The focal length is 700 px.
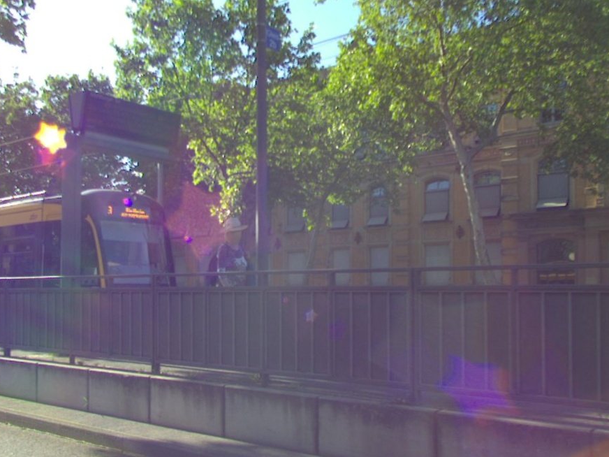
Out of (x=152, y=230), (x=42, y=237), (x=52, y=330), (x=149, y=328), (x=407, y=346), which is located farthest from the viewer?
(x=152, y=230)

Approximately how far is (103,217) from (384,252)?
3296 centimetres

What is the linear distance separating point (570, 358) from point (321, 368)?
6.23 ft

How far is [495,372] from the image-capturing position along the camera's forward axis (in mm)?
4647

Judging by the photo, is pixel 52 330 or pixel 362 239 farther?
pixel 362 239

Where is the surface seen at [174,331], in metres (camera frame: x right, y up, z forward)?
(-1.25, -0.96, 6.52)

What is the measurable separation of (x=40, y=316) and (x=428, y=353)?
4973 mm

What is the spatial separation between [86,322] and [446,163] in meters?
38.6

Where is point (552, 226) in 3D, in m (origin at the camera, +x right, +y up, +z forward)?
(12.89, 0.08, 37.74)

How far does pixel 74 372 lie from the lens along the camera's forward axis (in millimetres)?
7396

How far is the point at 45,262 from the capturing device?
14.4m

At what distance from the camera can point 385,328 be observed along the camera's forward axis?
516 centimetres

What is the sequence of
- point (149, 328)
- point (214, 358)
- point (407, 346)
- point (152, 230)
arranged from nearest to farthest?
point (407, 346) < point (214, 358) < point (149, 328) < point (152, 230)

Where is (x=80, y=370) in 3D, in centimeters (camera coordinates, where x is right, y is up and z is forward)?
(-245, -150, 736)

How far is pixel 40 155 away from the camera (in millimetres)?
51025

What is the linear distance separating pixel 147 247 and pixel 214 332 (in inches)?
382

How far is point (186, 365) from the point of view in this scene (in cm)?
642

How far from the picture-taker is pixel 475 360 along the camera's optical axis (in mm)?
4749

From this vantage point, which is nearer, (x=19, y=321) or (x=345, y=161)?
(x=19, y=321)

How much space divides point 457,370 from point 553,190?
35.7m

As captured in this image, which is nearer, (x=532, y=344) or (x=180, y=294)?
(x=532, y=344)

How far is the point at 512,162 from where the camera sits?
39465mm

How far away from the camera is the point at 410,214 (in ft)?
149
